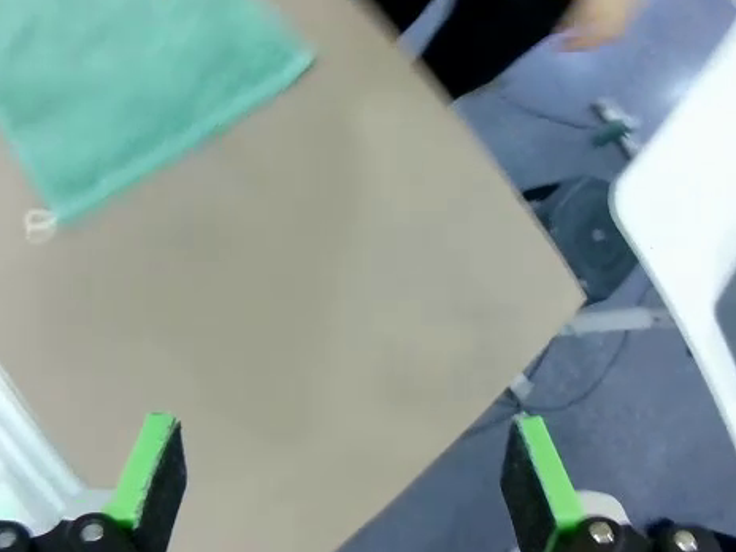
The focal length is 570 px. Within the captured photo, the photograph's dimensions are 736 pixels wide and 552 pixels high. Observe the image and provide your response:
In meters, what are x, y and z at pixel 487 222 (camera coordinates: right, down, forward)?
(0.146, -0.064, 0.689)

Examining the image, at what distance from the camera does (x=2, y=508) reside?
1.847 feet

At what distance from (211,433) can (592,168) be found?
174.6 centimetres

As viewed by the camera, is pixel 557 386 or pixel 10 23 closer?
pixel 10 23

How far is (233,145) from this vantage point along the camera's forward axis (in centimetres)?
59.5

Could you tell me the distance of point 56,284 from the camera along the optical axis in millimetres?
513

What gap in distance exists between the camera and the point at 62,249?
20.46 inches

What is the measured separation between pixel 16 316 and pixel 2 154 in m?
0.171

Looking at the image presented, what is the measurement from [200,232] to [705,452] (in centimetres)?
221.1

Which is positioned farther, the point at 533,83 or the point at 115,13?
the point at 533,83

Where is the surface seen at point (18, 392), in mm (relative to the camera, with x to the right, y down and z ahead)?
(-344, 118, 486)

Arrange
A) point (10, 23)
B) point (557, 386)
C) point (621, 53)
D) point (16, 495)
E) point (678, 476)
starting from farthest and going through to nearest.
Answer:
point (621, 53)
point (678, 476)
point (557, 386)
point (16, 495)
point (10, 23)

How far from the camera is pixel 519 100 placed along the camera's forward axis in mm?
1839

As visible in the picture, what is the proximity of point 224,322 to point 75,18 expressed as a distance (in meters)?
0.389

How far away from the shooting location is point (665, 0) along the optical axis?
2.263 meters

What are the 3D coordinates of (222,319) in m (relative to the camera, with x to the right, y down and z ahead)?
(-0.147, 0.045, 0.569)

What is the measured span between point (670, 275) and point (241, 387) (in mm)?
647

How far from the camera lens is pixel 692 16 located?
2.326 m

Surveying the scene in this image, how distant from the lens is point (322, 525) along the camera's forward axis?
0.577 m

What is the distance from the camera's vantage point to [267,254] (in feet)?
1.944

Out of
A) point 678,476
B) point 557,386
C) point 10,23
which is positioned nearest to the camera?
point 10,23

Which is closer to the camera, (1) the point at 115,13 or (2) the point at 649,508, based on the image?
(1) the point at 115,13

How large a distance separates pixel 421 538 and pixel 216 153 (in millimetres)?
1332
